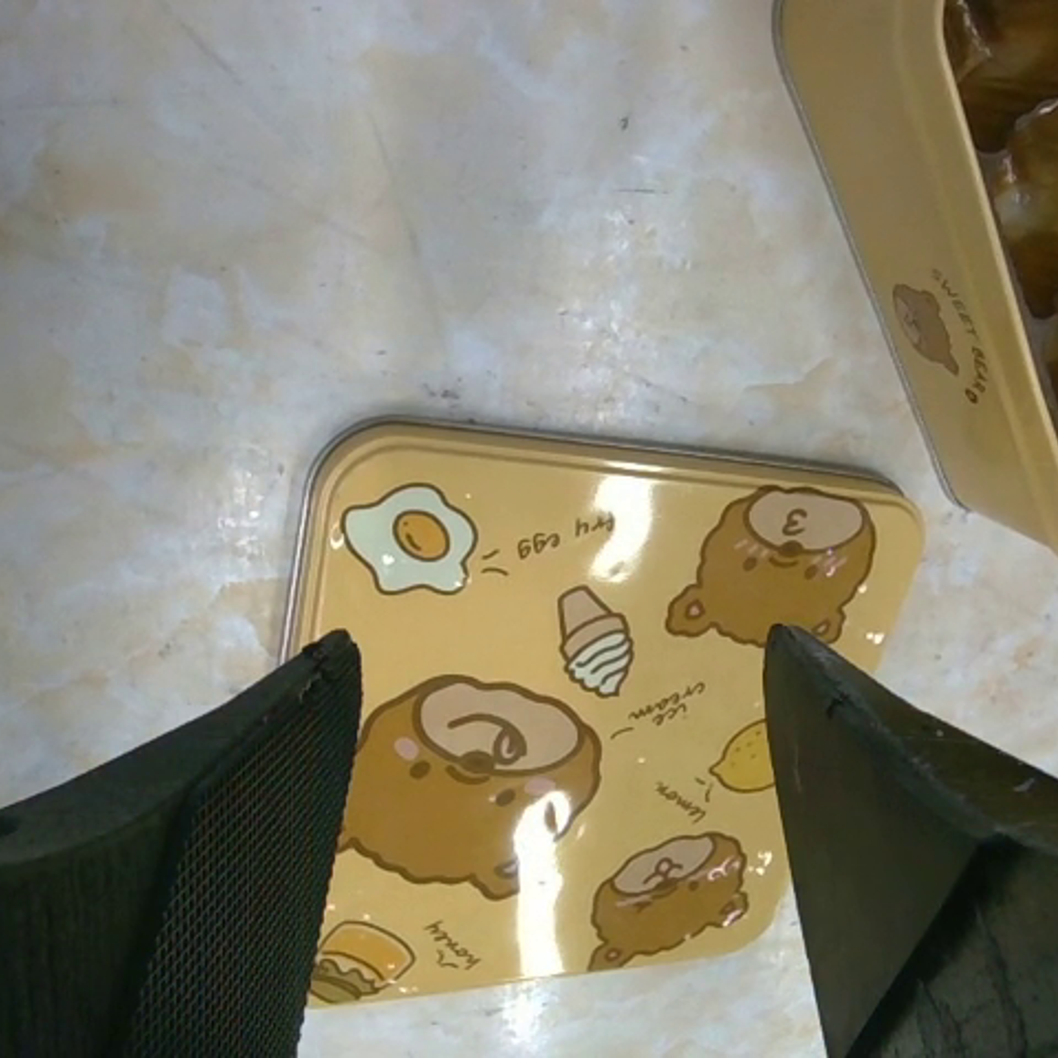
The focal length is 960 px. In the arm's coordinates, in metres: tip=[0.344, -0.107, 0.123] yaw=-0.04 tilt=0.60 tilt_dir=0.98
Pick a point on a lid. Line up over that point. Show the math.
Lid: pixel (556, 578)
Where the gripper would land: (431, 478)
Error right in the picture ≈ 0.033 m
Error up in the picture ≈ -0.032 m
Picture right, in the arm's axes = (cos(yaw), sin(yaw)) = (cos(-0.04), sin(-0.04)) = (0.999, -0.040)
Picture up, in the arm's axes = (-sin(yaw), cos(yaw)) = (0.040, 0.999)
Move = error right × picture right + error up × picture up = 0.033 × (0.999, -0.040) + (-0.032) × (0.040, 0.999) = (0.032, -0.033) m
New position = tip + move = (0.344, -0.107) + (0.032, -0.033) = (0.376, -0.140) m
Length of the move = √(0.032² + (-0.033)²) = 0.046 m
Lined up to begin with (within 0.02 m)? 0.046 ≥ 0.02, so no
